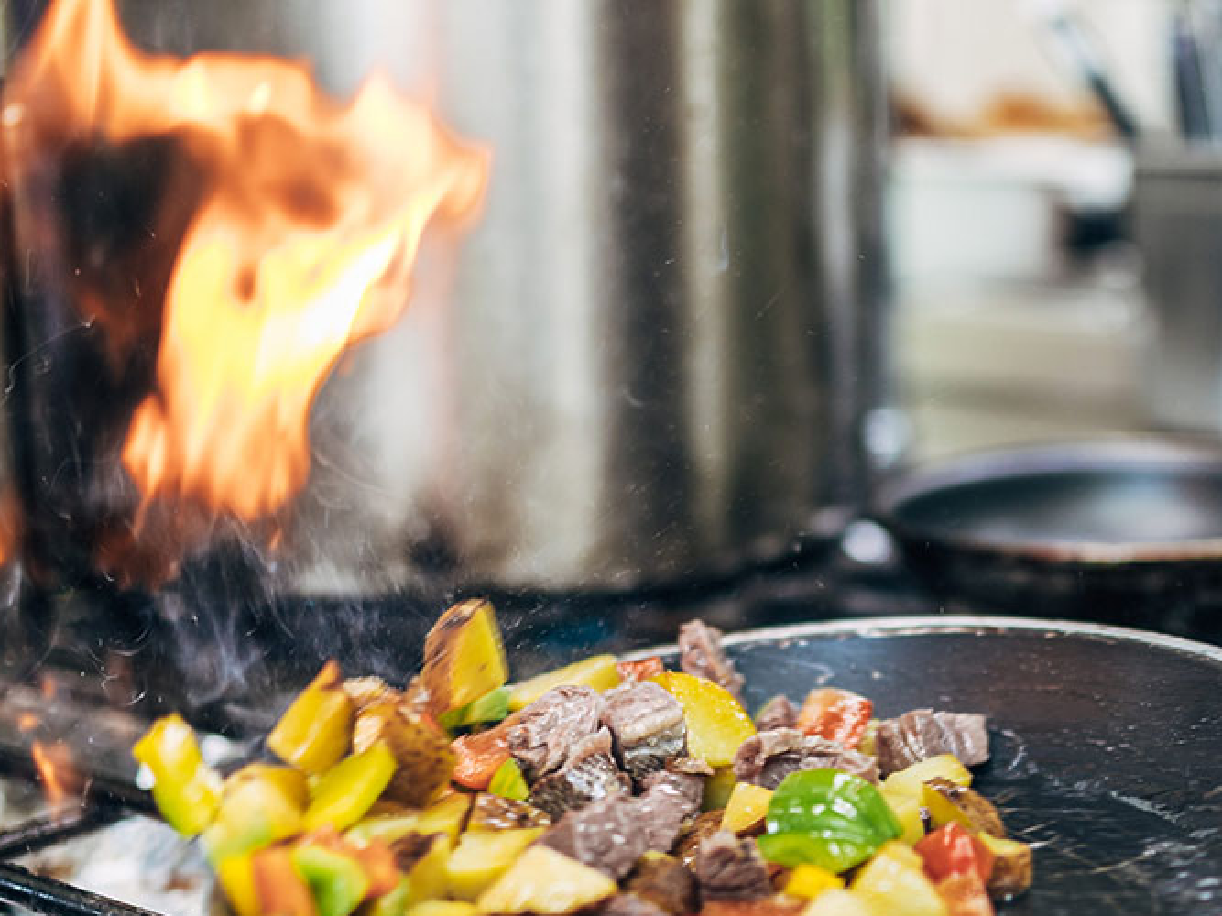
farther item, the surface at (654, 13) vs the black frying pan seen at (1111, 894): the surface at (654, 13)
farther item, the surface at (103, 32) vs the pan-fried dish: the surface at (103, 32)
farther item, the diced potato seen at (545, 885) vs the surface at (41, 8): the surface at (41, 8)
the surface at (120, 392) depth estimate: 77.5 centimetres
distance from the surface at (103, 32) to the black frying pan seen at (1111, 894): 42.9 centimetres
3D dist the pan-fried dish seen at (590, 850) to the diced potato seen at (545, 885): 2.4 centimetres
measured distance the surface at (120, 392) to the surface at (41, 8): 12.1 centimetres
